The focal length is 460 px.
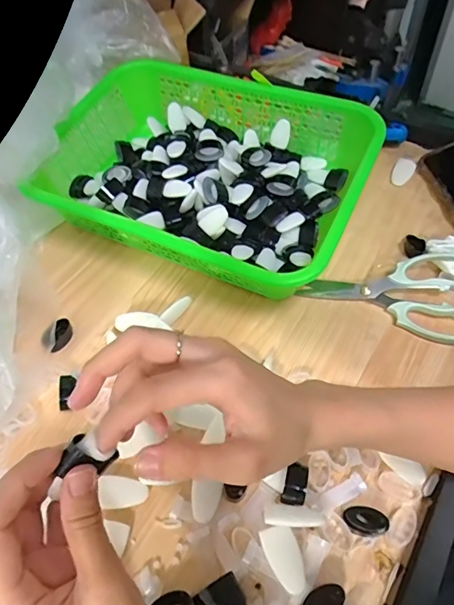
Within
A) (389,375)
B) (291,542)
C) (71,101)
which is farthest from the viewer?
(71,101)

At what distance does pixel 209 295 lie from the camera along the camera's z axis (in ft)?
1.64

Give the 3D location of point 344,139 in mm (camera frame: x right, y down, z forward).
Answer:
(143, -199, 564)

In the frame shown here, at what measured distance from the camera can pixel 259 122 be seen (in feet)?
2.00

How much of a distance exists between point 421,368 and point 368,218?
0.20m

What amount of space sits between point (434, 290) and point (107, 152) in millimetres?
454

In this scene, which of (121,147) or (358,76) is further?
(358,76)

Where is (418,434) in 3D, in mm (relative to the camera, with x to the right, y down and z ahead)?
(124, 85, 298)

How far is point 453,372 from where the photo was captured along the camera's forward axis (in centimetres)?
44.0

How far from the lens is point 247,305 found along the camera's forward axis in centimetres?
49.2

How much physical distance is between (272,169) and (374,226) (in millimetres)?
140

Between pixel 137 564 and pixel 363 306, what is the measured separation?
1.029ft

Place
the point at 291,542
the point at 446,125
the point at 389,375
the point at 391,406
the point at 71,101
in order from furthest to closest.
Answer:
the point at 446,125 > the point at 71,101 > the point at 389,375 > the point at 291,542 > the point at 391,406

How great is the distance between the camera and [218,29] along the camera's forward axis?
911 millimetres

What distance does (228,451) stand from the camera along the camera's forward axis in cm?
23.3

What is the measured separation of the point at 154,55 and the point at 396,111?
1517 millimetres

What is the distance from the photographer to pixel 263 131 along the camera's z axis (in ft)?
2.02

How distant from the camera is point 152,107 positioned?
66.3 centimetres

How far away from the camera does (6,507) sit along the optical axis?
0.666 ft

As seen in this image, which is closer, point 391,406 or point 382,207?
point 391,406

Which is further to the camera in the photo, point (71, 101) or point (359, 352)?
point (71, 101)

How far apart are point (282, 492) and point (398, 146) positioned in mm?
505

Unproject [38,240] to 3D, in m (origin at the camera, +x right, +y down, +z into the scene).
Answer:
(-0.230, -0.075, 0.563)
